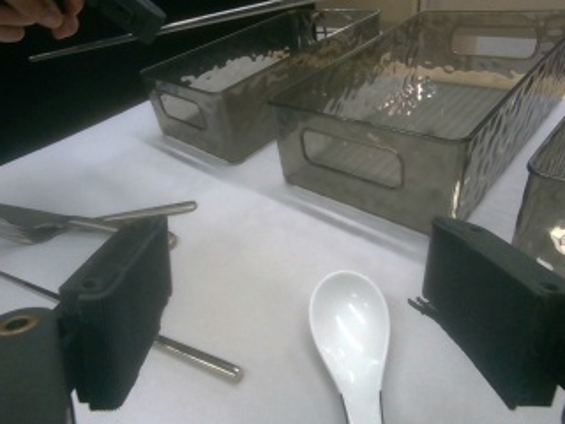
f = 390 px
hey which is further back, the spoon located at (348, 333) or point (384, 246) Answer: Point (384, 246).
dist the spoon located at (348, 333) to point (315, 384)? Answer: 3.3 cm.
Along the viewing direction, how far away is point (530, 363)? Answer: 7.0 cm.
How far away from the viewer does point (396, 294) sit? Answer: 23.5 cm.
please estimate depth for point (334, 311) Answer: 22.0 cm.
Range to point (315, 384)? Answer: 19.8 cm.
